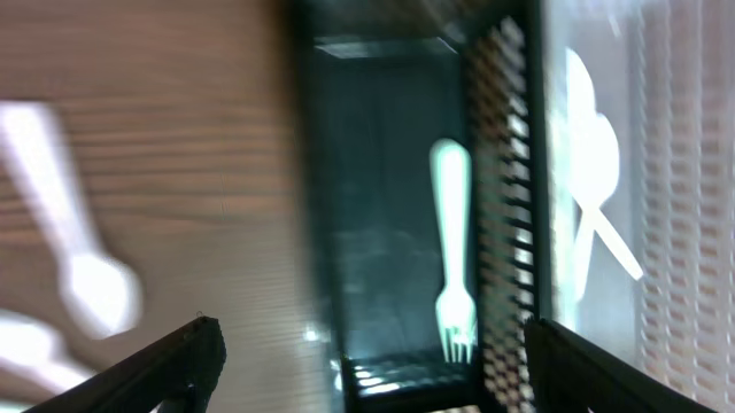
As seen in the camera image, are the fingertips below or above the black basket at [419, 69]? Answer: below
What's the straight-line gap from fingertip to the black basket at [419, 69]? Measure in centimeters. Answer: approximately 21.0 cm
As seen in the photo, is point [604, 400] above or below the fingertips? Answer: below
